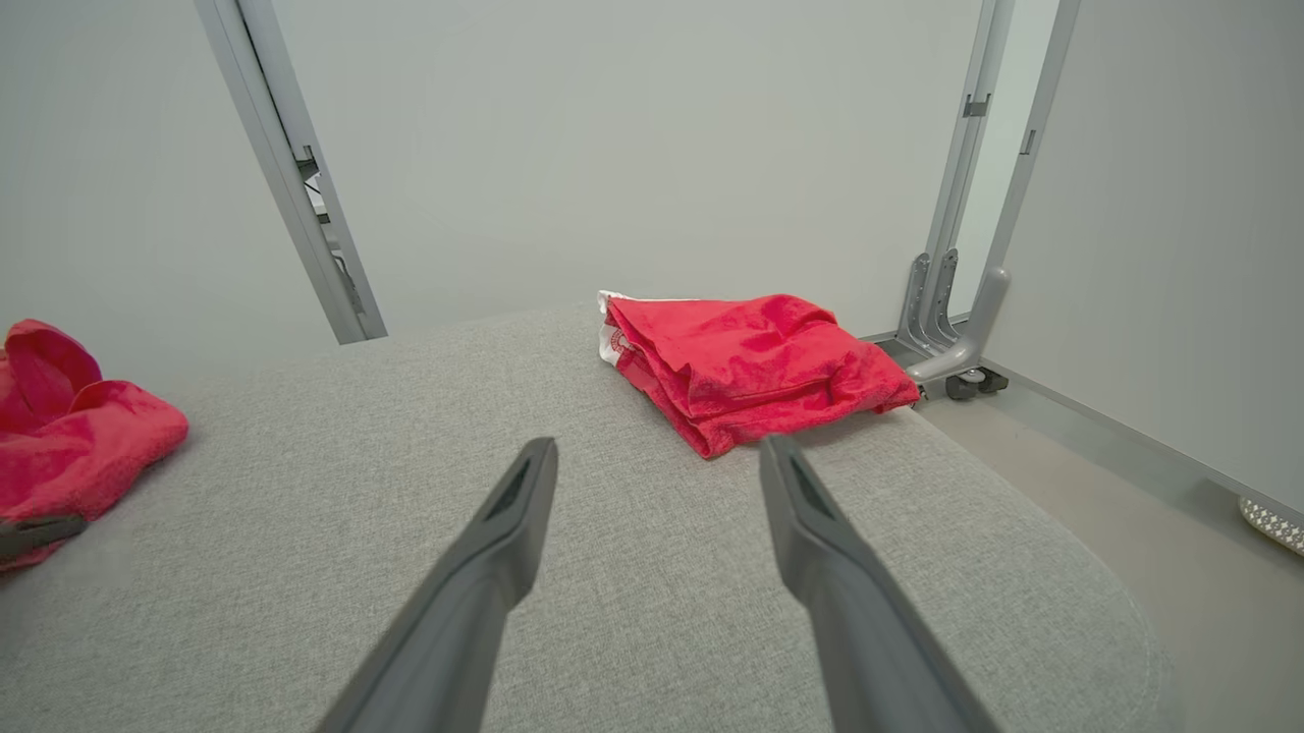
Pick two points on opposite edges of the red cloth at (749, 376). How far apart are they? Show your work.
Physical size ≈ 18.2 cm
Edges: (627, 377), (906, 375)
Size in pixels = √((906 − 627)² + (377 − 375)²) = 279 px
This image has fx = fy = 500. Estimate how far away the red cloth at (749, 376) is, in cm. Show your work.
Distance = focal length × physical size / size in pixels = 500 × 18.2 / 279 = 32.6 cm
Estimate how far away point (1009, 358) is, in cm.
93.9
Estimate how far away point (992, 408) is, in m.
1.047
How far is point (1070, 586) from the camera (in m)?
0.220
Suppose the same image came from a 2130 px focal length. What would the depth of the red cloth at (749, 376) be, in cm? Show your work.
Distance = focal length × physical size / size in pixels = 2130 × 18.2 / 279 = 138.9 cm
